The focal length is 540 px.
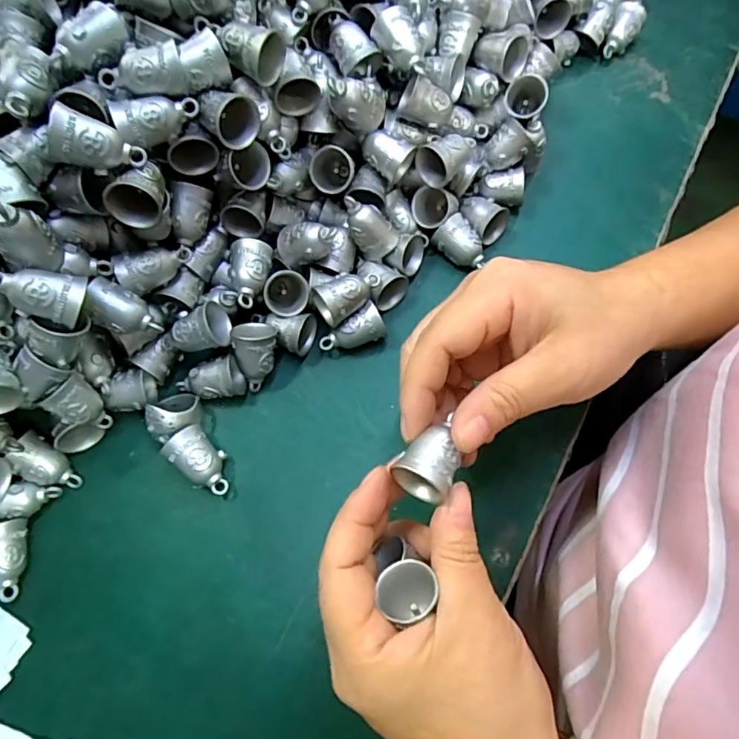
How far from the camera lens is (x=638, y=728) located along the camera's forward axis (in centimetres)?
17.2

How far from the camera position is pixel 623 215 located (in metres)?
0.345

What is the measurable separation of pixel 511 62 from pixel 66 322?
28.4cm

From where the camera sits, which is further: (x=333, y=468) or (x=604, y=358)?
(x=333, y=468)

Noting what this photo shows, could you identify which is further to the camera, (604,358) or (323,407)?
(323,407)

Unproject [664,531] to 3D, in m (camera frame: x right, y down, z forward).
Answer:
(0.121, 0.066, 0.219)

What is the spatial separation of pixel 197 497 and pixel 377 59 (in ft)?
0.855

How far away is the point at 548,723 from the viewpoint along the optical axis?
18.6 centimetres

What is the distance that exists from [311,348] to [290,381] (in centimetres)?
2.3

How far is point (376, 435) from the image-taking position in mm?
299

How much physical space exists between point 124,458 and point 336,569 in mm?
160

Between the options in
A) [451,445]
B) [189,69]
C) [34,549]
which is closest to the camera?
[451,445]

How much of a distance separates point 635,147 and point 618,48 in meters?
0.081

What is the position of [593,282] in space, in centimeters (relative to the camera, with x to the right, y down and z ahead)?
(9.3, -3.6, 22.2)

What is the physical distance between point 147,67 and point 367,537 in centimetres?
22.7

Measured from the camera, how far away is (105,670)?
0.259m

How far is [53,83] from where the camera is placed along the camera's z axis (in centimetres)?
24.3

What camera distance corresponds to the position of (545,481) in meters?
0.290

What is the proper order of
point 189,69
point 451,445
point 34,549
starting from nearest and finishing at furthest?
1. point 451,445
2. point 189,69
3. point 34,549

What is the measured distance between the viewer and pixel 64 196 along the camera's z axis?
250mm

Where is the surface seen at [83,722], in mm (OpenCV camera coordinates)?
(-134, 166, 251)

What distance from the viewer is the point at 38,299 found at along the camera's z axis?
23.0cm

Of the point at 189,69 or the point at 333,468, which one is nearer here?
the point at 189,69
